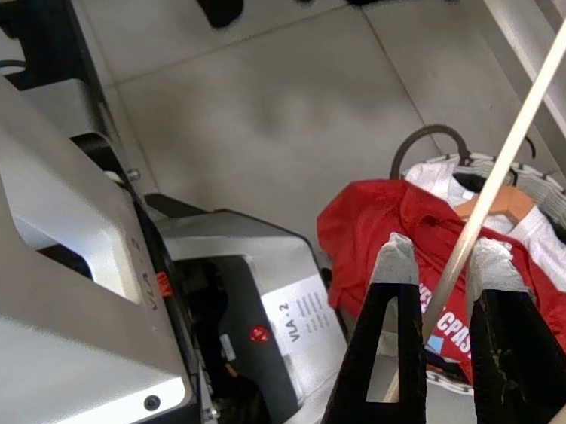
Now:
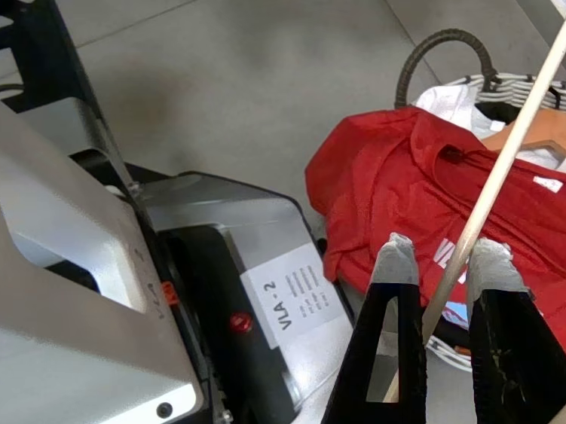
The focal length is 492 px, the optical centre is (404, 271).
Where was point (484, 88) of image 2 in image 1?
[460, 163]
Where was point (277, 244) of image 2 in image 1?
[291, 274]
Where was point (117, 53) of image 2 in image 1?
[157, 91]
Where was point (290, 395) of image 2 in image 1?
[295, 392]
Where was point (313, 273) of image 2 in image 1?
[318, 298]
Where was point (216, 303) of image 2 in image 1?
[241, 318]
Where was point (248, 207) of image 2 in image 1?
[269, 242]
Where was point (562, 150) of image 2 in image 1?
[515, 218]
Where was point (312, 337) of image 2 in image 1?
[315, 348]
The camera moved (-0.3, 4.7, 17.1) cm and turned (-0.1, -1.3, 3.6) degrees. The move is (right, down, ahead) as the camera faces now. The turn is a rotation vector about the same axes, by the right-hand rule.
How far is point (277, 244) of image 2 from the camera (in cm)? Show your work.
Same point in image 1: (291, 274)
Lens distortion: small
Without the rotation = (291, 274) rotated by (0.1, 1.3, -3.6) degrees = (303, 280)
Parallax in y = 280 − 244 = 36 px
Pixels from centre = 280 − 271 = 9 px
Depth = (focal length × move down − pixels from centre × move ahead) / parallax = (492 × 4.7 − 9 × 17.1) / 36 = (2312.4 − 153.9) / 36 = 2158.5 / 36 = 60.0 cm
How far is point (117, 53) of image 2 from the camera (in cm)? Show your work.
Same point in image 1: (157, 91)
Lens distortion: small
Without the rotation = (157, 91) rotated by (0.1, 1.3, -3.6) degrees = (160, 107)
Parallax in y = 107 − 53 = 54 px
Pixels from centre = 107 − 271 = -164 px
Depth = (focal length × move down − pixels from centre × move ahead) / parallax = (492 × 4.7 − (-164) × 17.1) / 54 = (2312.4 − (-2804.4)) / 54 = 5116.8 / 54 = 94.8 cm
